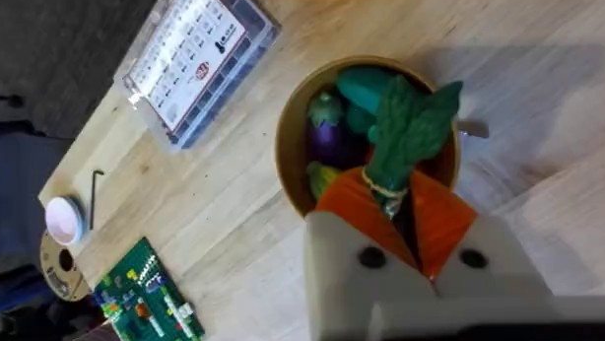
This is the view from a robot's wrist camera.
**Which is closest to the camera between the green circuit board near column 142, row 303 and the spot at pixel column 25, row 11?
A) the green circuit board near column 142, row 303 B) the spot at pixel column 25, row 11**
A

